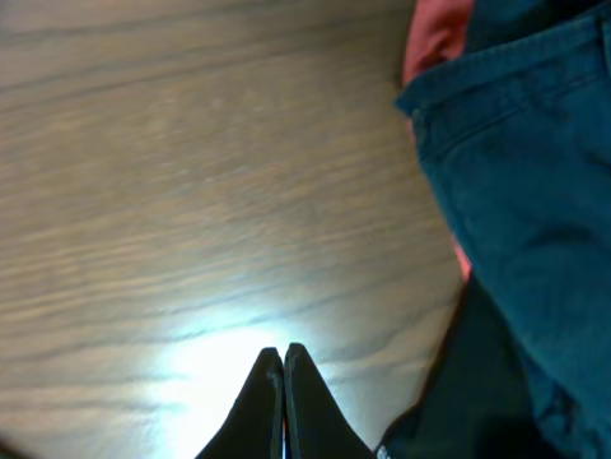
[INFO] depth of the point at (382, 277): 24.2 cm.
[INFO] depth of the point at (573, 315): 18.2 cm.
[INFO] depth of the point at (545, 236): 17.8 cm.
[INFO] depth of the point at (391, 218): 23.8 cm.
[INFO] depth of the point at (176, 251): 23.9 cm.
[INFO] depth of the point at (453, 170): 17.9 cm.
